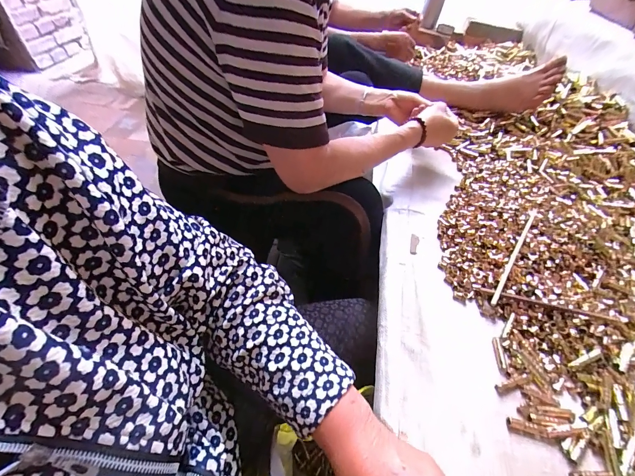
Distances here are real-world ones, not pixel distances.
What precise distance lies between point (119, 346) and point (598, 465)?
463mm

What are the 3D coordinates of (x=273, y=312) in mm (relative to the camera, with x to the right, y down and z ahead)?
(-44, 77, 311)

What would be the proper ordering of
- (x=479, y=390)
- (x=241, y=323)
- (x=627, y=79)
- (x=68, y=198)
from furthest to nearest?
(x=627, y=79), (x=479, y=390), (x=241, y=323), (x=68, y=198)

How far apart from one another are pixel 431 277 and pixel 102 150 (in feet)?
1.37

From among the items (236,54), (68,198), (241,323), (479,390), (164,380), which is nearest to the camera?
(68,198)

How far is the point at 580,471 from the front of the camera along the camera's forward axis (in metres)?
0.30

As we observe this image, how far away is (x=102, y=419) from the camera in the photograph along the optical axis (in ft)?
0.62

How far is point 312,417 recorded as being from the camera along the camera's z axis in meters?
0.26

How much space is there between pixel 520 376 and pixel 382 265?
21.6cm

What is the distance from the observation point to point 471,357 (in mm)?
376

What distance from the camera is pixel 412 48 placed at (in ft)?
4.03

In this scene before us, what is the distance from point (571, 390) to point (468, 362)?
0.394 feet

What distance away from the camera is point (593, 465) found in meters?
0.31

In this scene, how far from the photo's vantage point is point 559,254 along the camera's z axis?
19.13 inches

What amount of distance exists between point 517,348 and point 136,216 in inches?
17.90

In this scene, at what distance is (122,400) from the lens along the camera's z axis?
0.19 m

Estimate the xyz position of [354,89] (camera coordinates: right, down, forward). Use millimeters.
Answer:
(93, -373, 761)

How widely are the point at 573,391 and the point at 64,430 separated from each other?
1.600 ft

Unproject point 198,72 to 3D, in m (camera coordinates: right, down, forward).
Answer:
(-0.179, -0.248, 0.455)

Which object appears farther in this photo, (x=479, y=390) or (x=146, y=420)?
(x=479, y=390)

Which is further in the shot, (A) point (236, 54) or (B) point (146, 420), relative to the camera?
(A) point (236, 54)

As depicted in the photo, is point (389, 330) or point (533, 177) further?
point (533, 177)

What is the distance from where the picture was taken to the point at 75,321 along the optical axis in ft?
0.64
